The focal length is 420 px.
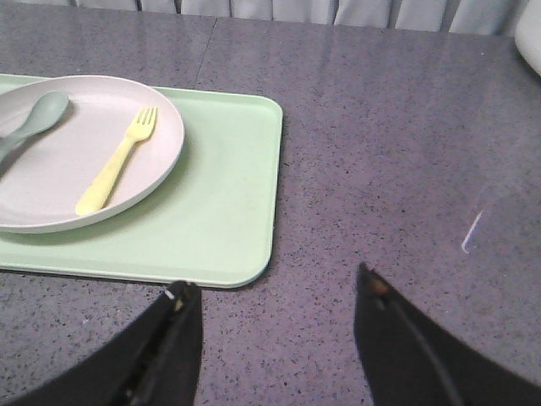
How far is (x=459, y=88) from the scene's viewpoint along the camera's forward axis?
21.92 inches

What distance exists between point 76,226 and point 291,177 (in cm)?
20.1

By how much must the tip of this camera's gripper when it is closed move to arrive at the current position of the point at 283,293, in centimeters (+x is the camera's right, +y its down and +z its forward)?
(0.9, 4.7, 21.1)

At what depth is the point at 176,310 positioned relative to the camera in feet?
0.305

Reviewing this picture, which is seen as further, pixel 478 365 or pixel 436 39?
pixel 436 39

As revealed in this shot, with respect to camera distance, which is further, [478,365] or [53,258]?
[53,258]

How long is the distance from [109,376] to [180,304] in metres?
0.028

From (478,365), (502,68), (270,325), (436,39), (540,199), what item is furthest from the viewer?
(436,39)

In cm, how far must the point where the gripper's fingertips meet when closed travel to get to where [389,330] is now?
3.7

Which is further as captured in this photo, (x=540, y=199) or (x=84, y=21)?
(x=84, y=21)

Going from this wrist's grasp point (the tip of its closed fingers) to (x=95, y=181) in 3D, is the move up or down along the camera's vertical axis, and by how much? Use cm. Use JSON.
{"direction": "up", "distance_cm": 4.3}

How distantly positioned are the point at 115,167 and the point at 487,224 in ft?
1.163

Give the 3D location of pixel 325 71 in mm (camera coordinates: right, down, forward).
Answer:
(78, -167, 572)

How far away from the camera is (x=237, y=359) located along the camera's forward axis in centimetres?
29.1

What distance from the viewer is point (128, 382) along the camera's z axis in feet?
0.222

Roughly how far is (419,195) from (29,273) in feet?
1.156

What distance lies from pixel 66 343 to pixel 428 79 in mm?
523

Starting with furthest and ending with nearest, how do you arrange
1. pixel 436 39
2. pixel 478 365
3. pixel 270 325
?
1. pixel 436 39
2. pixel 270 325
3. pixel 478 365

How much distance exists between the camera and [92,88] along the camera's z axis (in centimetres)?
48.1

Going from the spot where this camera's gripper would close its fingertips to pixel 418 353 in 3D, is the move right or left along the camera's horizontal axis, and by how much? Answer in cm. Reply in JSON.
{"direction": "right", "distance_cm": 2.4}

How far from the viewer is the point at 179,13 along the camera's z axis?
0.685 m

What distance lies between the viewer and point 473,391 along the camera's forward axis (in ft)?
0.205

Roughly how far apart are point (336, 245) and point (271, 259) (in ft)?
0.195

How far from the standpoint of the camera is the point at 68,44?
0.585m

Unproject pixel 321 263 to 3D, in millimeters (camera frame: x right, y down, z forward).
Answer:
(45, 59, 350)

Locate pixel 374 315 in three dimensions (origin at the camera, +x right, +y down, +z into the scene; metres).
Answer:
(0.025, 0.028, 0.096)

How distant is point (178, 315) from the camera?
0.094 metres
